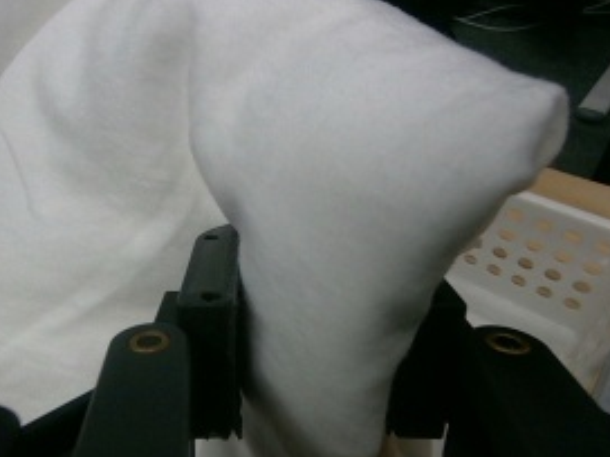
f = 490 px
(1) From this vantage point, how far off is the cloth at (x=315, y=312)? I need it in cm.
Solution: About 7.1 cm
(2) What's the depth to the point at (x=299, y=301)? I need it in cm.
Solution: About 7.3 cm
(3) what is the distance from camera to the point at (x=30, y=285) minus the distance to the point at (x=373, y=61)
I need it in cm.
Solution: About 2.7 cm
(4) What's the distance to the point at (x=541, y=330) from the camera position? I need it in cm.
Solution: About 30.6 cm
